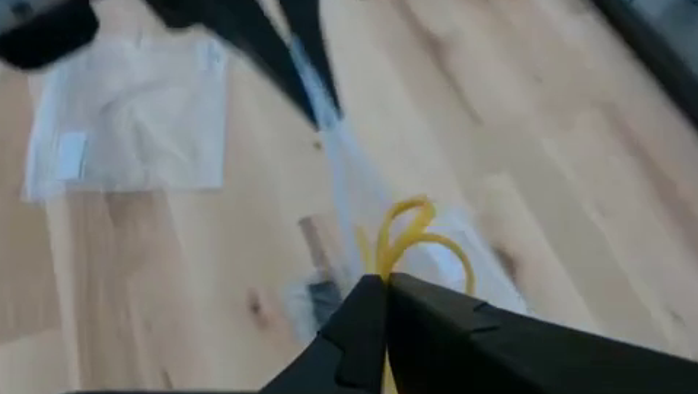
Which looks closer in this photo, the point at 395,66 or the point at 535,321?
the point at 535,321

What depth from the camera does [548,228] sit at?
1.225ft

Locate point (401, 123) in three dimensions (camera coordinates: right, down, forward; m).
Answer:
(0.045, -0.063, 0.409)

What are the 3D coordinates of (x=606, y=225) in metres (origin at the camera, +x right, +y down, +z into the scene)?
(0.204, 0.023, 0.378)

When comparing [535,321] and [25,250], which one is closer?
[535,321]

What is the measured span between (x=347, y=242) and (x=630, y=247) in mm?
221

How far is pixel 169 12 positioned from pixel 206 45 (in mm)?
294

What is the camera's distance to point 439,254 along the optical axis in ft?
1.169

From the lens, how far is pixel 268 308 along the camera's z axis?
328mm

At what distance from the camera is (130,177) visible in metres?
0.367

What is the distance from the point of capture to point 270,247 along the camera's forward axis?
349mm

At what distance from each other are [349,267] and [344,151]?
0.101 meters

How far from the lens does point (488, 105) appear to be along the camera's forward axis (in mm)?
425

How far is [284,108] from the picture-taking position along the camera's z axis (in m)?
0.407

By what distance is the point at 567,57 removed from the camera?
0.458 meters

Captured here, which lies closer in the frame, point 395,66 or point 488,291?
point 488,291

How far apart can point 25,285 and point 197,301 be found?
0.403 feet

